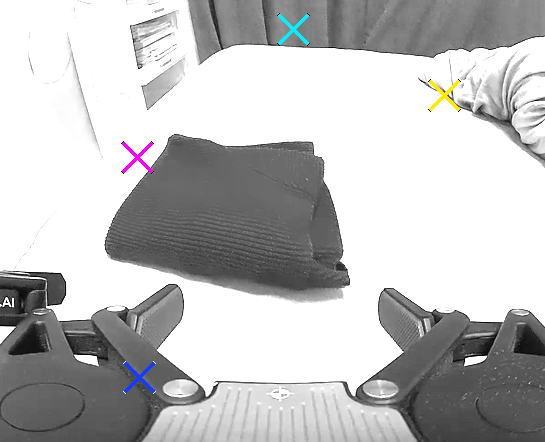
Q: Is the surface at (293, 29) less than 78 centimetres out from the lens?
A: nope
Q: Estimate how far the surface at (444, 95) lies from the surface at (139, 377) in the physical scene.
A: 111.9 centimetres
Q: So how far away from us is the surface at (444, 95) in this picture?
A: 92.7 centimetres
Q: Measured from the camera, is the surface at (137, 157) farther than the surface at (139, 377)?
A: yep
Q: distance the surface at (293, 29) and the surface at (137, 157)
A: 100.3 centimetres
